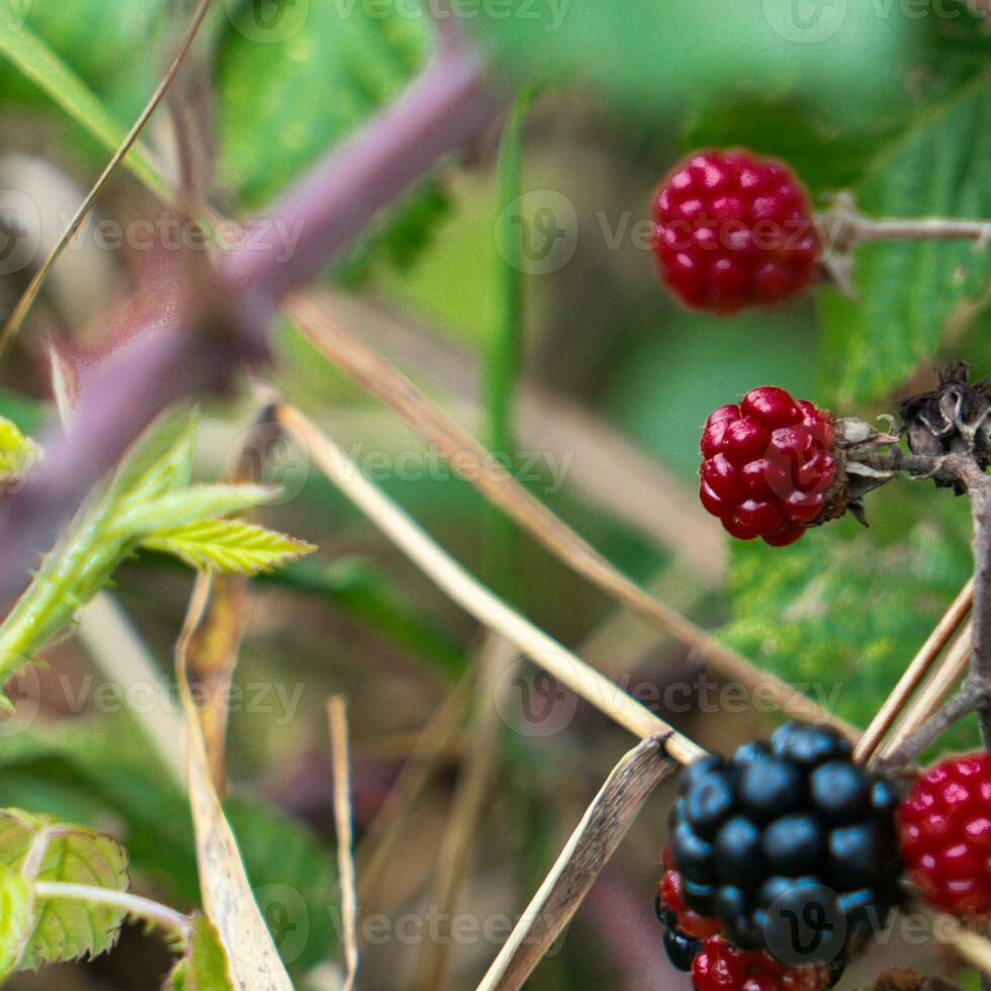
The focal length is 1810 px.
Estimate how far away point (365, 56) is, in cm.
23.6
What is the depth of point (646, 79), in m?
0.16
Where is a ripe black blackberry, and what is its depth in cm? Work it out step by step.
Position in the image: (790, 845)
Edges: (705, 759), (873, 931)
Apparent size = sqrt((873 - 705)^2 + (931 - 759)^2) = 240 px
Real size: about 1.8 cm
Depth = focal length * real size / apparent size = 1810 * 1.8 / 240 = 13.6 cm
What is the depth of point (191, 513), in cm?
16.4
